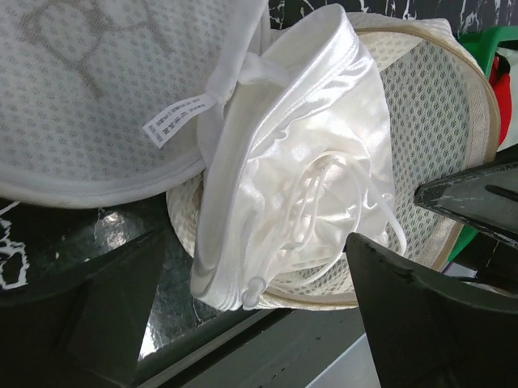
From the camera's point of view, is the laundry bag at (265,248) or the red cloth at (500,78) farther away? The red cloth
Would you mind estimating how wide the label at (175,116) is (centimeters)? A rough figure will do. Approximately 1 cm
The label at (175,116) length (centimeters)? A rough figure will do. Approximately 3 cm
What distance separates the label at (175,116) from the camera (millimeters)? Approximately 150 mm
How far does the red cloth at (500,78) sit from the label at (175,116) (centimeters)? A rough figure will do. Approximately 38 cm
